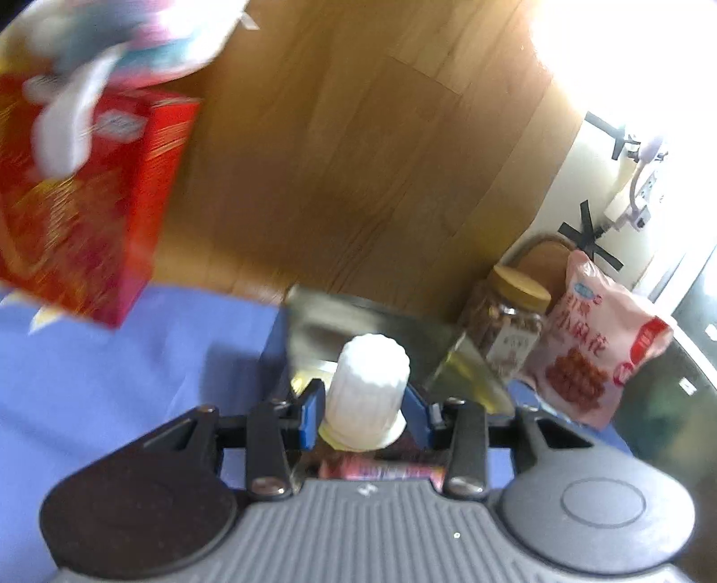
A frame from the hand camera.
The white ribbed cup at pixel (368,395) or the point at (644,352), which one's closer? The white ribbed cup at pixel (368,395)
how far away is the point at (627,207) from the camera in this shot About 37.6cm
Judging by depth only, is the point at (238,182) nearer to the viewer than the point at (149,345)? No
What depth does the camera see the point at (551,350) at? About 46.6cm
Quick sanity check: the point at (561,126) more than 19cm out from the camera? Yes
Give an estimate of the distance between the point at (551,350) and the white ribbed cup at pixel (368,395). About 43.5cm
